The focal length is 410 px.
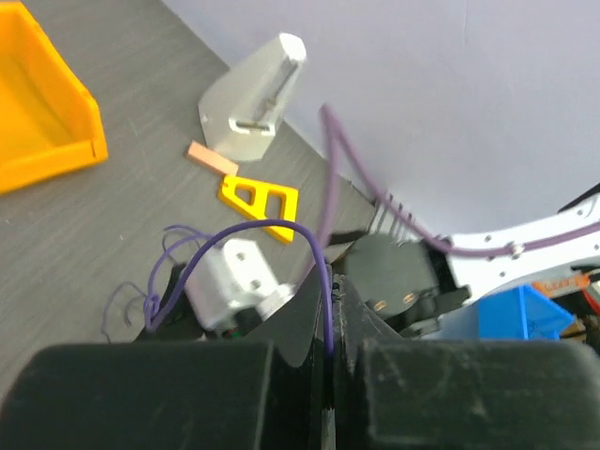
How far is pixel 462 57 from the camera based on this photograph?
1.981ft

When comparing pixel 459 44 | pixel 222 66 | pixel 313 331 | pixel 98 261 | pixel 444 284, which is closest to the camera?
pixel 313 331

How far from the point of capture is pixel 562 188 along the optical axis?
26.24 inches

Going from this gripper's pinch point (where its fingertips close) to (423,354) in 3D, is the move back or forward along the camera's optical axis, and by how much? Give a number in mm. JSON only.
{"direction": "back", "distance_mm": 116}

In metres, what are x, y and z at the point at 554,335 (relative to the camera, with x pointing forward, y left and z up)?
(0.866, -0.580, -0.252)

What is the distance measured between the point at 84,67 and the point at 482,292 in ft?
1.889

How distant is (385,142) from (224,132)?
31.4 centimetres

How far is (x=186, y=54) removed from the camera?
2.255ft

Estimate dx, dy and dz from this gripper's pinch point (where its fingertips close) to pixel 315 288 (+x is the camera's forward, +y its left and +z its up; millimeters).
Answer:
(-33, 7, 1)

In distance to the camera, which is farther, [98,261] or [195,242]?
[195,242]

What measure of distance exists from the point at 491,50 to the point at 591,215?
0.342 m

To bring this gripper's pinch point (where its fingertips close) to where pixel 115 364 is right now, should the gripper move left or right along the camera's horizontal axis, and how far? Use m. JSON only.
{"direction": "left", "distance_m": 0.026}

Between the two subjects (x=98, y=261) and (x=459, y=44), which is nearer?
(x=98, y=261)

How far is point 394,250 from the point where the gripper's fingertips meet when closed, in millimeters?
136

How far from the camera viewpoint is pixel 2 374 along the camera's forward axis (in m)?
0.395

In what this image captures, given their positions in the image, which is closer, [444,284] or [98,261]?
[444,284]

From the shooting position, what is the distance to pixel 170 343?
35mm

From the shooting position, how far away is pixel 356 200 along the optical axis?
2.574 feet

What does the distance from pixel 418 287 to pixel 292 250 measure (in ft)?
1.252

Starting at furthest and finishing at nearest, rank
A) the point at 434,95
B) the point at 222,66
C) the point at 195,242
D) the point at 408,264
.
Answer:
the point at 222,66 > the point at 434,95 > the point at 195,242 > the point at 408,264

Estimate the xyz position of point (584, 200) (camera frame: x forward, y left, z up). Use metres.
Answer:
(0.375, -0.282, 0.025)

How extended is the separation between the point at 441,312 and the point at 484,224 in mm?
519

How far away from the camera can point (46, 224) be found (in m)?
0.468

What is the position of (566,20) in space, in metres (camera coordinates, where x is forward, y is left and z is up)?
(0.517, -0.364, 0.280)

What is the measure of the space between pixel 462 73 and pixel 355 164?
0.269 meters

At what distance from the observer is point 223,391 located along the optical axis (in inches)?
1.26

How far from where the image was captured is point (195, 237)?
55.4 centimetres
